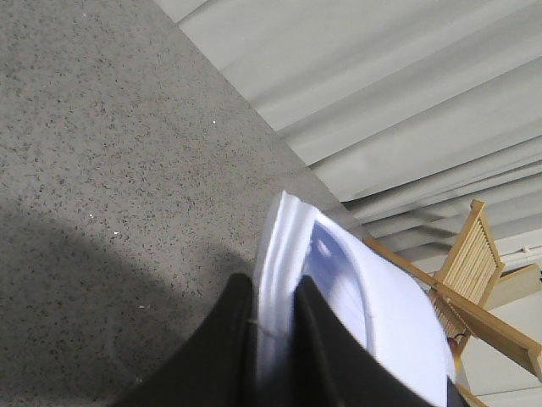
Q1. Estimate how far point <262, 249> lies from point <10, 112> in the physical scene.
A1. 26.1cm

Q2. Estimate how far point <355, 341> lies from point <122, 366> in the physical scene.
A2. 27.0cm

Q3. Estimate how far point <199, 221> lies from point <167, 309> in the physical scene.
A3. 10.8cm

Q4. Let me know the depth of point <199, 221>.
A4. 44.1cm

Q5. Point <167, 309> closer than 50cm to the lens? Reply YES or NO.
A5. YES

